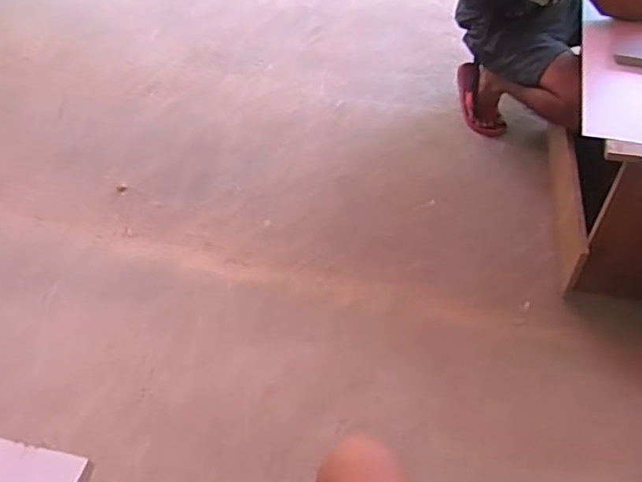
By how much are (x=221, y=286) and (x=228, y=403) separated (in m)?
0.325

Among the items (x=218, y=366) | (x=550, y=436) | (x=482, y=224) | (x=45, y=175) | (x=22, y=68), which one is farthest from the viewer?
(x=22, y=68)

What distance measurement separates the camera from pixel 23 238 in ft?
5.324

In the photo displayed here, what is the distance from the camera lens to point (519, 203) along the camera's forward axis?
5.381 ft

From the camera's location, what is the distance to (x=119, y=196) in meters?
1.721

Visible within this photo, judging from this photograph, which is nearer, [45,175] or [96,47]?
[45,175]

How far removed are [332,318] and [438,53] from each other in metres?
1.058

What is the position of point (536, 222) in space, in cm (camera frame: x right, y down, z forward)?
(57.6, -4.8, 159.0)

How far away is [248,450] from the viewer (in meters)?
1.161

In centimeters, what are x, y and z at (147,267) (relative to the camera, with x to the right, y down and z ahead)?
(-42.4, 6.3, 156.0)

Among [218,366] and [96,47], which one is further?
[96,47]

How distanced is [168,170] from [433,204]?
2.482 ft

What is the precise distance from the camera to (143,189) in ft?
5.693

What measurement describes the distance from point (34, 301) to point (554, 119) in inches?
51.71

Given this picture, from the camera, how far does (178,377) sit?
1.293 meters

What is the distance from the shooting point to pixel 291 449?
116.0 cm

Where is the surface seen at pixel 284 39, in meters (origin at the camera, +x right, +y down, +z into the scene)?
(-0.123, -0.696, 2.095)

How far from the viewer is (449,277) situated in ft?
5.032

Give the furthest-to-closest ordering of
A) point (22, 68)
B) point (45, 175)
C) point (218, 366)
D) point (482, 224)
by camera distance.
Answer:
1. point (22, 68)
2. point (45, 175)
3. point (482, 224)
4. point (218, 366)

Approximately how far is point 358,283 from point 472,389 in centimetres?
39.9

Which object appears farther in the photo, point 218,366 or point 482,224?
point 482,224

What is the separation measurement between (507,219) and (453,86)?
49.7 centimetres

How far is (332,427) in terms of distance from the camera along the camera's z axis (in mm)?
1199
